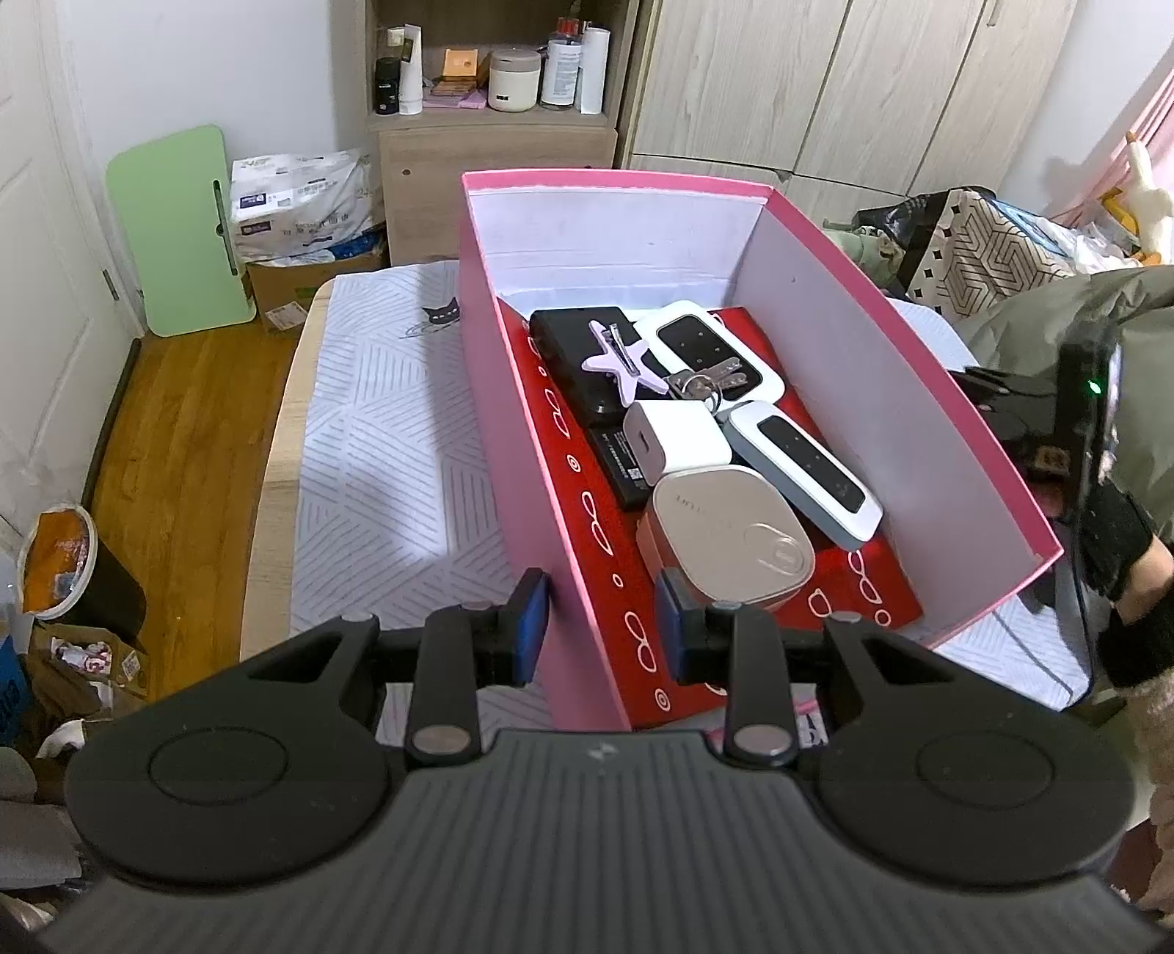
the white charger at x=670, y=435 width (centimetres):
5
greater camera distance (the pink box, the green board):
green board
measured depth of the white charger at x=670, y=435 (centimetres):
27
